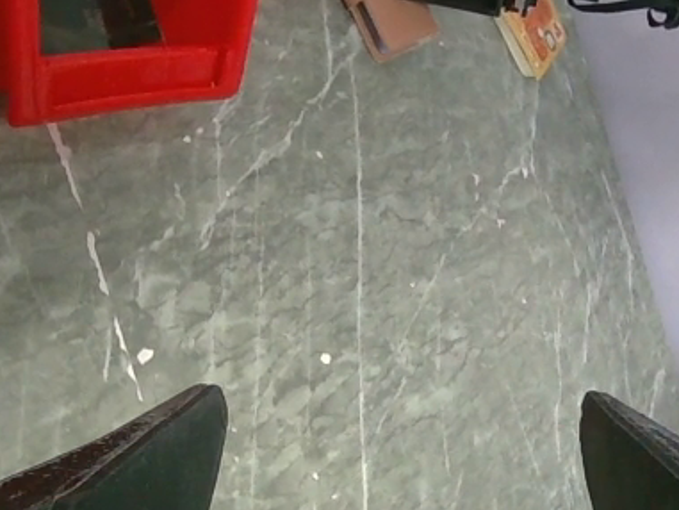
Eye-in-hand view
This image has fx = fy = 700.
Looking at this photo, is the credit cards at (533, 32) farther from the camera than point (269, 164)? Write 1 for yes and 0 for no.
Answer:
1
How far apart, point to point, are point (521, 9) and the credit cards at (533, 32)? (in cm) Roughly is fine.
Answer:
18 cm
What is the distance between the camera and point (640, 441)? (in cm) Roughly is fine.
Answer:
11 cm
which of point (414, 453) and point (246, 459) does the camera see from farther away
Answer:
point (414, 453)
am i right that point (344, 330) is further from camera than point (587, 314)
Write 1 for yes and 0 for no.
Answer:
0
How far is point (521, 9) from where the picture was taken? (in cm) Roughly is fine.
Answer:
50 cm
